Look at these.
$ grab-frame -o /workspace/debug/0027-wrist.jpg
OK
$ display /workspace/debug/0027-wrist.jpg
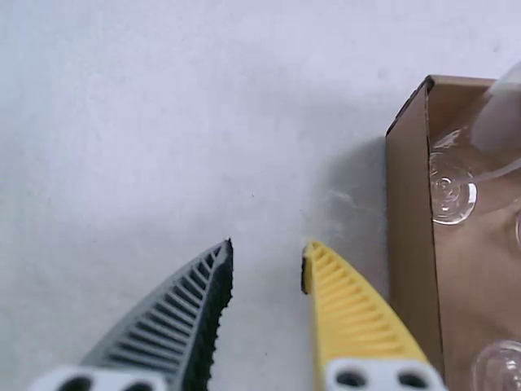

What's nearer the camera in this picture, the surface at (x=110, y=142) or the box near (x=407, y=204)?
the box near (x=407, y=204)
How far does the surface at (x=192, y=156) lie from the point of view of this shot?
19.7 centimeters
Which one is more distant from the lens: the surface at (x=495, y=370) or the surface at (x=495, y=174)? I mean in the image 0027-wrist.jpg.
the surface at (x=495, y=174)
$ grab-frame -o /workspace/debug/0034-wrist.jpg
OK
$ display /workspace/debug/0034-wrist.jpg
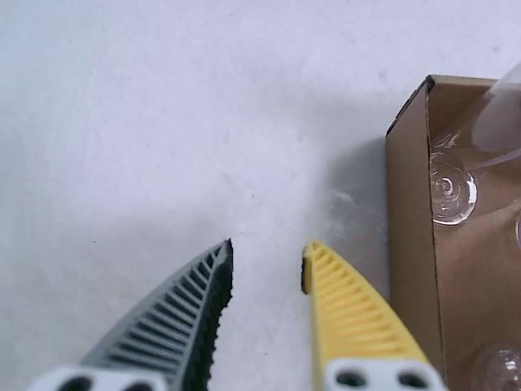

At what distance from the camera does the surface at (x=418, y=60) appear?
22.6 centimeters
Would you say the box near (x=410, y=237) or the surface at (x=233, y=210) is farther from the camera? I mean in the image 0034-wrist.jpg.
the surface at (x=233, y=210)
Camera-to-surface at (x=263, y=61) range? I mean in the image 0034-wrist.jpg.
22.0 centimeters
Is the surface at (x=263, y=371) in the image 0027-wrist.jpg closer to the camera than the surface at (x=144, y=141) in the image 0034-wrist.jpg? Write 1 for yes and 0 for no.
1
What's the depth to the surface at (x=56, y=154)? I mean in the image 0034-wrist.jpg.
19.4 centimeters
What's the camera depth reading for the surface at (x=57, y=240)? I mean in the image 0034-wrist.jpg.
17.9 centimeters
